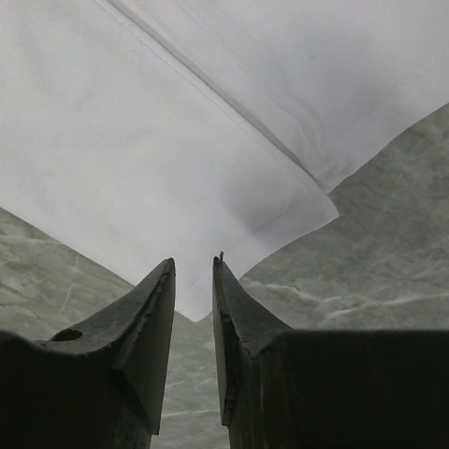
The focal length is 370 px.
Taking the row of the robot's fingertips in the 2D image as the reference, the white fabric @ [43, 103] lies above it.
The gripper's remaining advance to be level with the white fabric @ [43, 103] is 2.6 inches.
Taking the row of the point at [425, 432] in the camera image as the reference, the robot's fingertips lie above it.
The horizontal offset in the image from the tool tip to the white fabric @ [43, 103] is 2.7 inches to the left.
